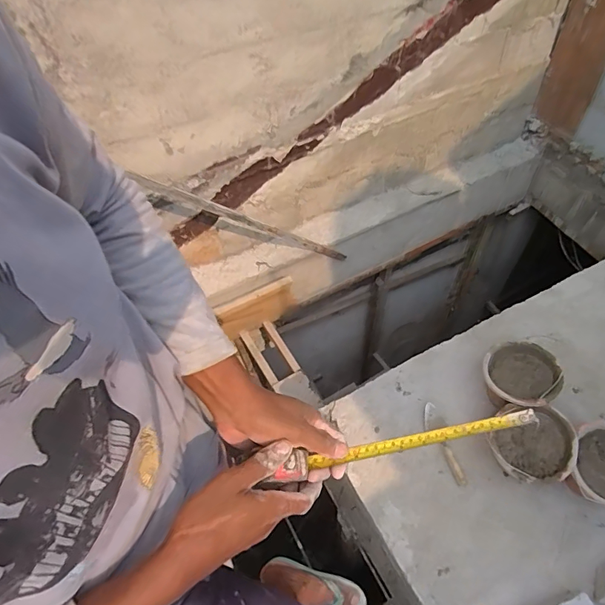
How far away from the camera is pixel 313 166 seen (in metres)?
1.94

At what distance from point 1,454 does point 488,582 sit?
1.30 meters

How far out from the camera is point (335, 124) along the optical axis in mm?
1833

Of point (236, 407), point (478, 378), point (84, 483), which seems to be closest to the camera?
point (84, 483)

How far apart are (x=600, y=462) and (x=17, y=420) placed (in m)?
1.43

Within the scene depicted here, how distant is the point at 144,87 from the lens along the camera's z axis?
56.95 inches

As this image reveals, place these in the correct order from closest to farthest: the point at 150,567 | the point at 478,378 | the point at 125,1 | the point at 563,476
the point at 150,567, the point at 563,476, the point at 125,1, the point at 478,378

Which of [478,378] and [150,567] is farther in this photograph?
[478,378]

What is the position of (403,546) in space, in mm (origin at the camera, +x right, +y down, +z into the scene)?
(302, 720, 1171)

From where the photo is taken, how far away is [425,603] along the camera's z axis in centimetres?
107.9

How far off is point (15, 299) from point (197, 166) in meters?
1.56

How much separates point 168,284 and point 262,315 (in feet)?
5.67

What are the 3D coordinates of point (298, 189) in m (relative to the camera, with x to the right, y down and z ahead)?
(0.008, -0.487, 1.992)

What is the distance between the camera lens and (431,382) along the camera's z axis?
4.868 feet

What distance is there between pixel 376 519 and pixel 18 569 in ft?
3.85

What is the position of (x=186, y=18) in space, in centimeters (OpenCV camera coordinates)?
(-30.0, -78.3, 135.6)

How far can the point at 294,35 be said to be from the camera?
153.7 centimetres

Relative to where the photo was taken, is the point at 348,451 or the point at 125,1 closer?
the point at 348,451

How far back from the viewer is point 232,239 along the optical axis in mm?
1959

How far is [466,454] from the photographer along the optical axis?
1278 mm

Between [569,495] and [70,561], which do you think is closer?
[70,561]

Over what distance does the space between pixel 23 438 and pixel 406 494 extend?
124.9 cm

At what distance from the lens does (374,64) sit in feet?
5.41
